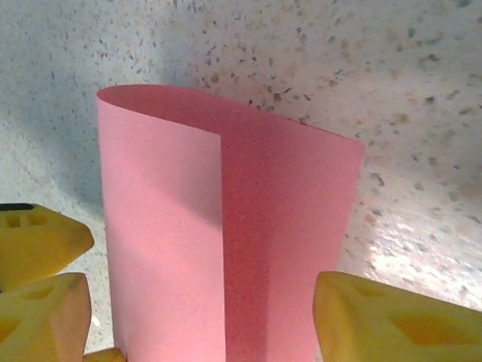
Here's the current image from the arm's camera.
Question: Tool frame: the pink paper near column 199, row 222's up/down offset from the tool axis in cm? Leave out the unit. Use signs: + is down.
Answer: -0.5

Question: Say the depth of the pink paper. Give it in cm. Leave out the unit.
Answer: 11.0

